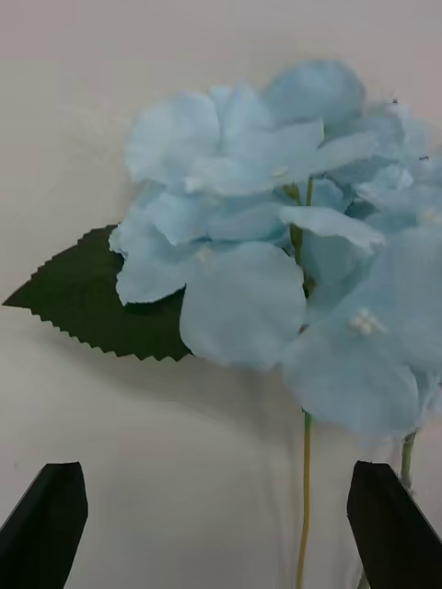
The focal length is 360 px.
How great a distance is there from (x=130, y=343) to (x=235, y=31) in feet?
0.550

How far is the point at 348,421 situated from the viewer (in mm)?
107

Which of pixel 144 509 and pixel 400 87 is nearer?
pixel 144 509

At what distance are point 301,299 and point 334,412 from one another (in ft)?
0.125

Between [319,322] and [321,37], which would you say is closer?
[319,322]

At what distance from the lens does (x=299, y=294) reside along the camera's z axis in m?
0.097

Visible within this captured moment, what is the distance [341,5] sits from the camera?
0.195 m

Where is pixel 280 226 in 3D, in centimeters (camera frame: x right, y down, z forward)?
(1.7, -1.9, 10.2)

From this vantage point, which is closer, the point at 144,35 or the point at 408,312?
the point at 408,312

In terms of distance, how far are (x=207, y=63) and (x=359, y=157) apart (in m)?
0.122

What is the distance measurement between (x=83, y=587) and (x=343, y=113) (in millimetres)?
234

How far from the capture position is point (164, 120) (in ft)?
0.450

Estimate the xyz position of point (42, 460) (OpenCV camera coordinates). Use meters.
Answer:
(-0.082, 0.078, 0.167)

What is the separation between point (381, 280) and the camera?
95mm

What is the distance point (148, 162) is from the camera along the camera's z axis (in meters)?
0.134

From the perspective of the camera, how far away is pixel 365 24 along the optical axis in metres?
0.199

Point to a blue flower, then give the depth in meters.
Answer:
(267, 248), 0.100 meters

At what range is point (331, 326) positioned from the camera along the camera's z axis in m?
0.100
